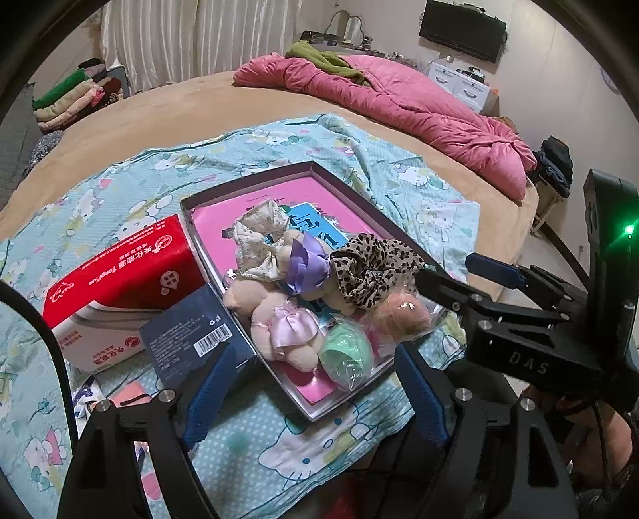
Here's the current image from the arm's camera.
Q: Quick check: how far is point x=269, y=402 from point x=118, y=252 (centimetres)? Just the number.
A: 19.1
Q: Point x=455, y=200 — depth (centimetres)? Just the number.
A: 41.4
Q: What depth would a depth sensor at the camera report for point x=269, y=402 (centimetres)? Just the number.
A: 19.5
